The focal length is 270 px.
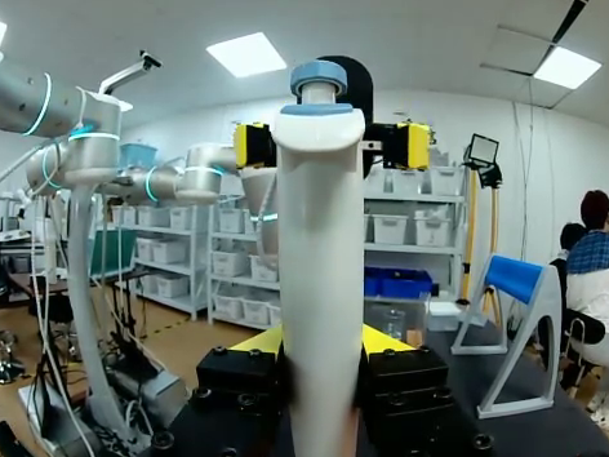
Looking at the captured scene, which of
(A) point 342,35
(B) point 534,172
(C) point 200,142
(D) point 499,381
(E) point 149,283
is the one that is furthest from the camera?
(C) point 200,142

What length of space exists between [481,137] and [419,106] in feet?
3.603

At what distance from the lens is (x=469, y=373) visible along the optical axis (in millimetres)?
465

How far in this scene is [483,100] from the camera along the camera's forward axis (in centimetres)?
229.7

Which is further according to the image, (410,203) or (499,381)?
(410,203)

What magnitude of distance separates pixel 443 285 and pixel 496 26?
243.9cm

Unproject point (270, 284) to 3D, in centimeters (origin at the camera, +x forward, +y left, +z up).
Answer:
(245.5, 31.7, -51.2)

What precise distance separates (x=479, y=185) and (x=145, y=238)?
4.125m

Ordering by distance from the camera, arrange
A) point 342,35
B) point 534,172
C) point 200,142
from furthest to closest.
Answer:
point 200,142, point 534,172, point 342,35

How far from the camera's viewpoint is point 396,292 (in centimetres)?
202.1

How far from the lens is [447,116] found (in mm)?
2436

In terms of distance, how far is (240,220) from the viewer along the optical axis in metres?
2.618

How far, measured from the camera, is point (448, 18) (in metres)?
1.352

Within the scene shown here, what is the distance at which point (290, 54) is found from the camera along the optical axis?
7.206 ft

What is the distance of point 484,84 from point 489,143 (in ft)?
3.402

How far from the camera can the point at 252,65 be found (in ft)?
7.522

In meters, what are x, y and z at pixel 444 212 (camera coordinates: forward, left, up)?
(1.884, -1.063, 0.124)

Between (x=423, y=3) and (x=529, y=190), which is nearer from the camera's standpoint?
(x=423, y=3)

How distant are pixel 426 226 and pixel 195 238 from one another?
7.264 feet

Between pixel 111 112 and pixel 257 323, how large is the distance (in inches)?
91.55

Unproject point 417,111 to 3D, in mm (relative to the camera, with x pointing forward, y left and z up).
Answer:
(2537, -1184, 1251)

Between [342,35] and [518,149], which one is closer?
[342,35]

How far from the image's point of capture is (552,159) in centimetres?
202.5
